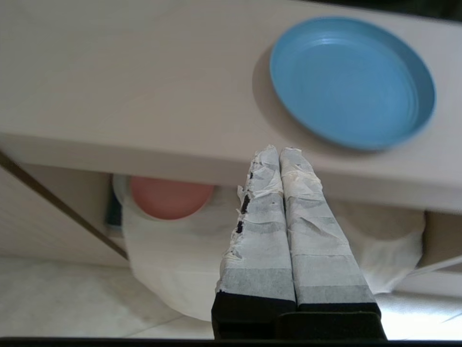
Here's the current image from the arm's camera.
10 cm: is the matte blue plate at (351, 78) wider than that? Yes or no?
yes
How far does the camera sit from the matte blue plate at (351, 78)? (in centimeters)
39.9
